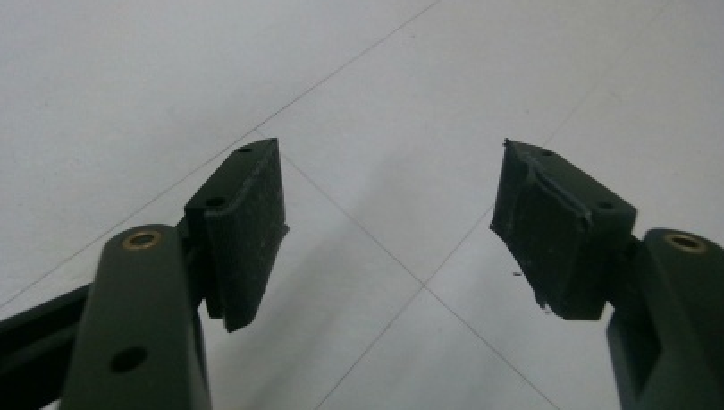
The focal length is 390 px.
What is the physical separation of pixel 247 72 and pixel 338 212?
0.079 m

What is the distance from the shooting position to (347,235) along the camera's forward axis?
146mm

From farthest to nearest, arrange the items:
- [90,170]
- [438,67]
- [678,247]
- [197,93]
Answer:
[438,67], [197,93], [90,170], [678,247]

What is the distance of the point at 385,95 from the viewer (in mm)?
177

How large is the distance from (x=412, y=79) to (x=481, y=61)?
0.128ft

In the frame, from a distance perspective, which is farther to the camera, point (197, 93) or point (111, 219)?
point (197, 93)

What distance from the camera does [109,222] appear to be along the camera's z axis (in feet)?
0.452

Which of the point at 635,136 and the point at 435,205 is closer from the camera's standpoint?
the point at 435,205

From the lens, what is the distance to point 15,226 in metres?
0.134

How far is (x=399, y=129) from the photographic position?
0.556 ft

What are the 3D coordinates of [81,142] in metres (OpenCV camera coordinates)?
(-0.109, -0.024, 0.150)

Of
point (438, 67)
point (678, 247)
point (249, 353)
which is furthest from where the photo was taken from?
point (438, 67)

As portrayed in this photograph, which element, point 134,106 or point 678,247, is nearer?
point 678,247

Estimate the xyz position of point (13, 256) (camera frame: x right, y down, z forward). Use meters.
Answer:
(-0.116, 0.017, 0.129)

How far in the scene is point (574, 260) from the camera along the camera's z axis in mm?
77

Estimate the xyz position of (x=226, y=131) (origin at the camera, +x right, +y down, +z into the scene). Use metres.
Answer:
(-0.056, -0.030, 0.159)

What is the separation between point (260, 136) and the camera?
0.160m

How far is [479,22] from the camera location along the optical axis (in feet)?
0.669

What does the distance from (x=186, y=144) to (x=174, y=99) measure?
24mm

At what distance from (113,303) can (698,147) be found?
241 millimetres

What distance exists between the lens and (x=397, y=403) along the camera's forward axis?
12.4 centimetres

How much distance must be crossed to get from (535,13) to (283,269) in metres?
0.193

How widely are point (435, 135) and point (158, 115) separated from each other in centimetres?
11.6
